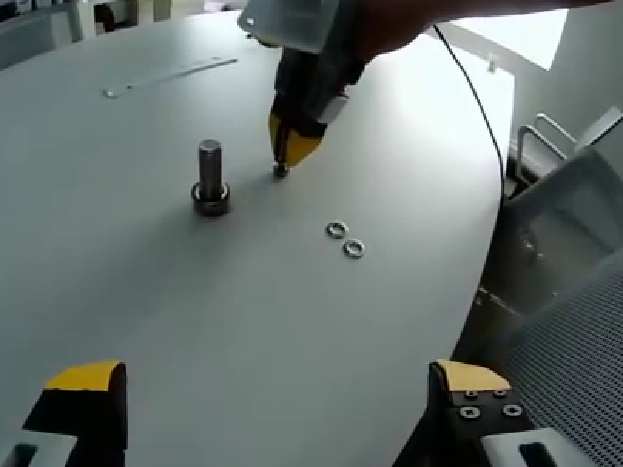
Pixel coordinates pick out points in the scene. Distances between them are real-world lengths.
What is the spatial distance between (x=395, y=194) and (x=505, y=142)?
0.431m

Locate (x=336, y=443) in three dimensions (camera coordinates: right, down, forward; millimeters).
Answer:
(20, 130, 173)

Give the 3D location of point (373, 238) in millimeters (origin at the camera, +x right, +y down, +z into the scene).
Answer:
(59, 4, 306)

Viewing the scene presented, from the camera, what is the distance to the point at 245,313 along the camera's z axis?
0.738ft

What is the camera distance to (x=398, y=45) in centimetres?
23.9

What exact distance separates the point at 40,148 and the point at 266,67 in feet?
1.525

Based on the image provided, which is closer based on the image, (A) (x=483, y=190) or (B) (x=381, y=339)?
(B) (x=381, y=339)

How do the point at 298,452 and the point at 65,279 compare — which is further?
the point at 65,279

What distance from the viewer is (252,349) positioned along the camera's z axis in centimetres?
20.7

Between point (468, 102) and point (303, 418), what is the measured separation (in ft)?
2.761

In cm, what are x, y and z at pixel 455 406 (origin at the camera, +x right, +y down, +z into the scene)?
(4.4, 5.0, 8.1)

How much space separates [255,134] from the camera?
0.400m

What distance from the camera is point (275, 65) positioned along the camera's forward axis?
632 millimetres

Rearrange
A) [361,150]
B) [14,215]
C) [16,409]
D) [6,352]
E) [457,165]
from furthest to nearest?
[457,165]
[361,150]
[14,215]
[6,352]
[16,409]

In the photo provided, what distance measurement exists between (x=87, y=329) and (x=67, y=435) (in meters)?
0.159

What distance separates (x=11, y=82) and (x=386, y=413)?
937 mm

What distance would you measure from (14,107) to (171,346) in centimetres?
57.9

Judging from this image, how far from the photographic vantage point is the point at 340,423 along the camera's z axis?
183 mm

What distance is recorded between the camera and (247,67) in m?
0.597

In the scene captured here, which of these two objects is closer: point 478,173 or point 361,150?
point 361,150

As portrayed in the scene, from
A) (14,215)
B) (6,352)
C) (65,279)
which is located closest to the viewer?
(6,352)

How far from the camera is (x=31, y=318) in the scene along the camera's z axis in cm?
17.2

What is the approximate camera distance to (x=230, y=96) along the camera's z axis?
48.0cm
